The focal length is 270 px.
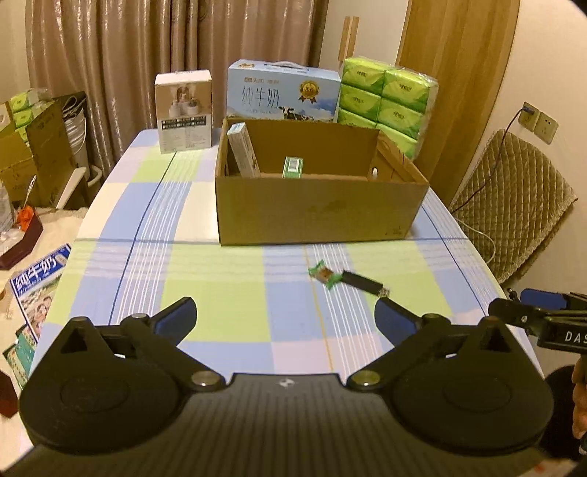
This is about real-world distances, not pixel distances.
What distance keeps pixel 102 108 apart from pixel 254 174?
1.352m

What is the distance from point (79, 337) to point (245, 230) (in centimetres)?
34.3

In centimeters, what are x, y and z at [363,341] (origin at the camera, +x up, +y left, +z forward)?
(-14.2, -10.1, 33.1)

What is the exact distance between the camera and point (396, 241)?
481mm

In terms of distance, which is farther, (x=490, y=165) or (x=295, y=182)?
(x=490, y=165)

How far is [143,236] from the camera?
16.53 inches

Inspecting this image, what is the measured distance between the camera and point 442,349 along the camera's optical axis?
0.076m

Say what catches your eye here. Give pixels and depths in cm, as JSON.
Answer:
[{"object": "tall white carton", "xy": [243, 149], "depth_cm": 47.4}, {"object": "black lighter", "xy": [363, 283], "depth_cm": 39.7}, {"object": "green-wrapped candy", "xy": [323, 274], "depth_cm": 39.7}, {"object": "cardboard box", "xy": [315, 209], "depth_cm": 39.9}, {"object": "green carton", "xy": [292, 167], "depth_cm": 44.9}, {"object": "checked tablecloth", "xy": [220, 279], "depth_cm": 38.3}]

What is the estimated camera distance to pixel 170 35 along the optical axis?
1.054m

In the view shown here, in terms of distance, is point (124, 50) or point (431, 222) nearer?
point (431, 222)

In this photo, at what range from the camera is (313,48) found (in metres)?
1.272

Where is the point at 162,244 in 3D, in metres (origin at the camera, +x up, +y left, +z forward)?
(-0.016, 0.202, 0.413)

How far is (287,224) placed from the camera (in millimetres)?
412

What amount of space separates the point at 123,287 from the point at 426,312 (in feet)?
1.494

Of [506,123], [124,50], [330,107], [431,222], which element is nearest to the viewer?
[431,222]

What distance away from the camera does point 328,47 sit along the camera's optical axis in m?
1.132

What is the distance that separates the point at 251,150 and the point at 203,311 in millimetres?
310

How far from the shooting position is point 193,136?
1.995ft
